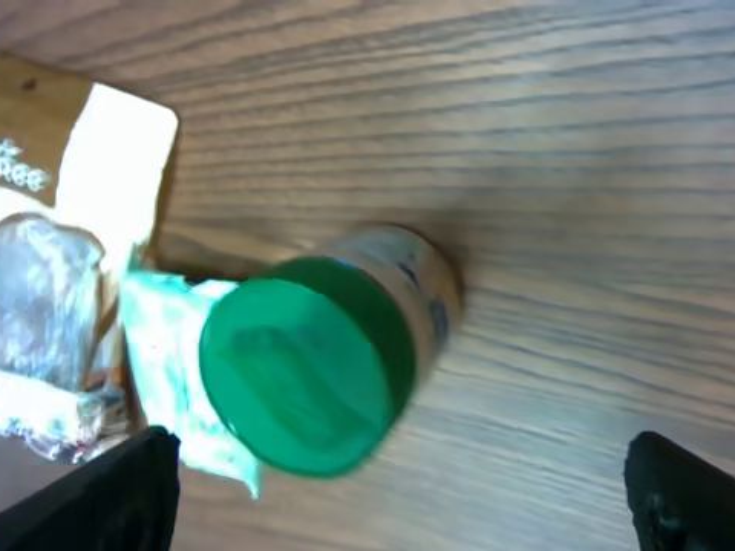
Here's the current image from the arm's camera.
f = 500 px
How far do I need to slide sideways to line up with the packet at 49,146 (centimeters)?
left 17 cm
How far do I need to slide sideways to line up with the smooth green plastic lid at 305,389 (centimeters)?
left 3 cm
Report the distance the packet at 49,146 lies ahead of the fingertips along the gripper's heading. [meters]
0.16 m
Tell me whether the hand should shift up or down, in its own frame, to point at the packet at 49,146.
up
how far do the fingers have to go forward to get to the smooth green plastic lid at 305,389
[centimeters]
4 cm
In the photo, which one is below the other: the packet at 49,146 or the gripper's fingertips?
the gripper's fingertips
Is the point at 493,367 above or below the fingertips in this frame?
above
